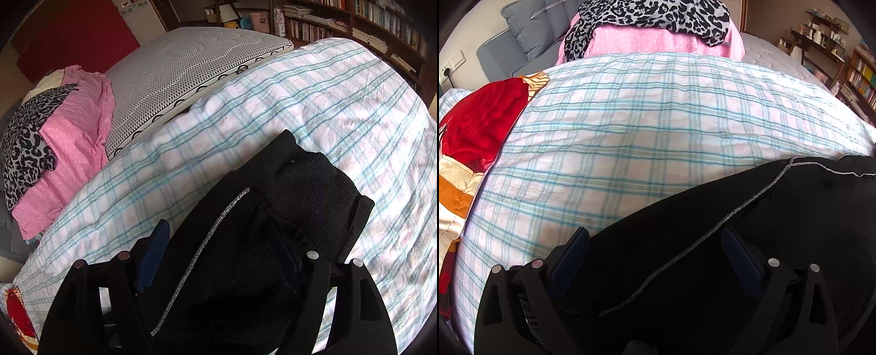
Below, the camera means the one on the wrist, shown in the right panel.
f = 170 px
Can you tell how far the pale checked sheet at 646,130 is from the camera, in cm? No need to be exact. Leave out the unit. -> 16
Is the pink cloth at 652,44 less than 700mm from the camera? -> Yes.
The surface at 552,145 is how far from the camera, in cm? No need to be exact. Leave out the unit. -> 16
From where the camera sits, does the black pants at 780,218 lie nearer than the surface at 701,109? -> Yes.
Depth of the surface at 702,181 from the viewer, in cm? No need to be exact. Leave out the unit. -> 14
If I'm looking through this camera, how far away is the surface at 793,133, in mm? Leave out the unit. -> 163
